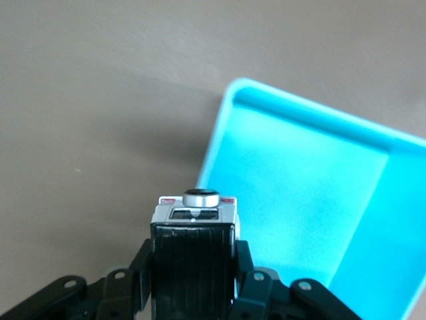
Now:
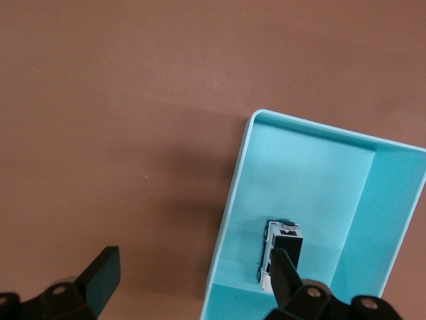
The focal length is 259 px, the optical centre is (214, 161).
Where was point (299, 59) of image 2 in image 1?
[303, 17]
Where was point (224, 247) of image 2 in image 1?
hidden
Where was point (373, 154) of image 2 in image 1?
[387, 157]
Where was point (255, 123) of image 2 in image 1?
[236, 103]
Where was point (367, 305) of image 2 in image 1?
on the gripper
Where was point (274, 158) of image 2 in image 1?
[258, 154]
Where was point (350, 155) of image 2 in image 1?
[357, 155]
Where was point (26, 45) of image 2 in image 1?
out of view
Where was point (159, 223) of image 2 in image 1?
[97, 232]
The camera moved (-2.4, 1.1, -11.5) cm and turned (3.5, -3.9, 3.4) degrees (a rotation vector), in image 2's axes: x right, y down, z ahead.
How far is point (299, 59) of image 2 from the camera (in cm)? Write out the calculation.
In image 1: (303, 17)
Lens distortion: small
Without the rotation = (303, 17) rotated by (-3.5, 3.9, -3.4) degrees = (312, 28)
Disparity in y = 28 - 59 = -31 px
Pixels from centre = 28 - 161 = -133 px
Depth = (focal length * move down - pixels from centre * move ahead) / disparity = (259 * 1.1 - (-133) * (-11.5)) / (-31) = (284.9 - 1529.5) / (-31) = -1244.6 / (-31) = 40.1 cm
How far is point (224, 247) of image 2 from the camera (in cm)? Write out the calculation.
In image 1: hidden, so can't triangulate
Depth: about 44.6 cm
